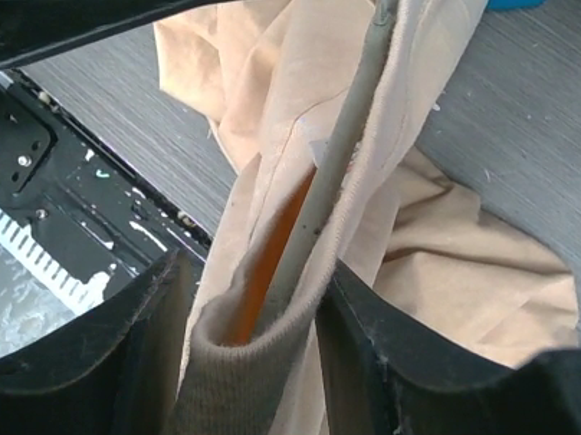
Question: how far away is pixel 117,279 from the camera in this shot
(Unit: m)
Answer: 0.490 metres

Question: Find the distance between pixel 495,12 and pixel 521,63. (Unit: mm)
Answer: 42 millimetres

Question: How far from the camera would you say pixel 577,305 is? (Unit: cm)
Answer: 42.0 centimetres

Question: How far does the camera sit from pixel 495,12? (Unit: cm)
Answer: 41.4 centimetres

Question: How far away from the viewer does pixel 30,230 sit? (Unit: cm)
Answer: 50.2 centimetres

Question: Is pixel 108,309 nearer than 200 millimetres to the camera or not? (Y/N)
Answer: Y

